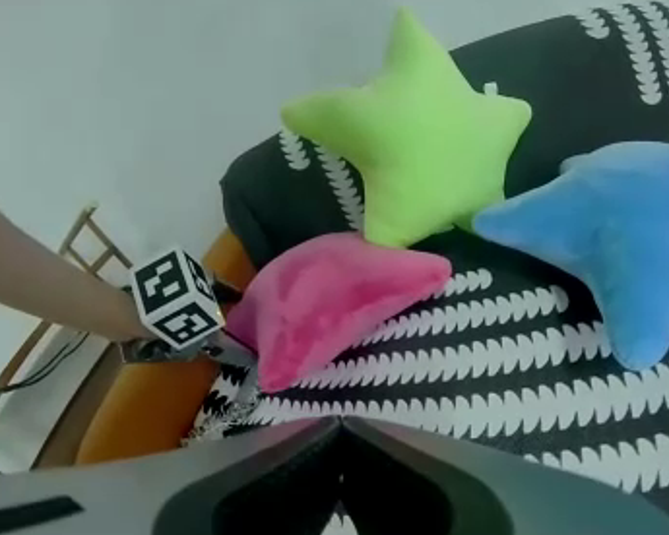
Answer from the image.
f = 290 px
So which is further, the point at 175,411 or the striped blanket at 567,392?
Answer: That would be the point at 175,411.
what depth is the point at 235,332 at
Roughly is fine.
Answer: The point at 235,332 sits about 16 inches away.
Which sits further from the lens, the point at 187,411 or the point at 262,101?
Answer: It would be the point at 262,101.
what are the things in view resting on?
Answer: a sofa with a black and white patterned cover
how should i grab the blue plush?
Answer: gently pinch one of its soft points
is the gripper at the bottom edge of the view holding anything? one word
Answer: nothing
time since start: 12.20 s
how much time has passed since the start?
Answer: 12.20 s
